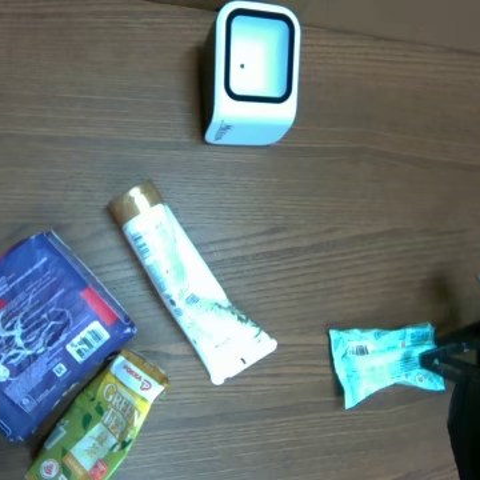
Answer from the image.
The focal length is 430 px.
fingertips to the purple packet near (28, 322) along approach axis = 21 cm
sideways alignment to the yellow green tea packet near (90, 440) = left 11 cm
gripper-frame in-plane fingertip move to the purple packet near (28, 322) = left 15 cm and down 14 cm
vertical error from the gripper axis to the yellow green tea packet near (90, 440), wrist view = down 24 cm
